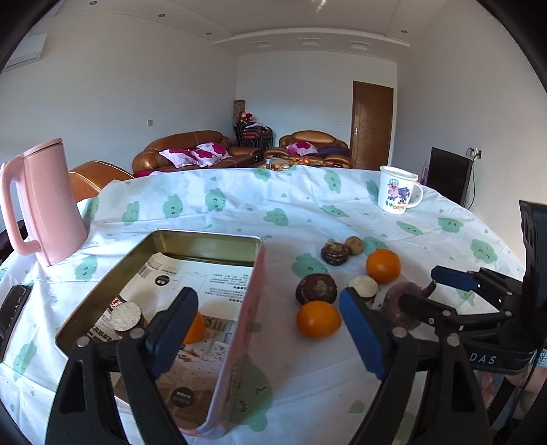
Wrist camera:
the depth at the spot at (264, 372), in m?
0.141 m, roughly.

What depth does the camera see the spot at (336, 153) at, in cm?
Around 342.9 cm.

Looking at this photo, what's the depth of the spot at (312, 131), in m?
The spot at (312, 131) sits about 3.781 m away.

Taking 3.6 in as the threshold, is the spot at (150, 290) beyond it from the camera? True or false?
True.

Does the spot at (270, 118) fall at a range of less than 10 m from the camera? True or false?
True.

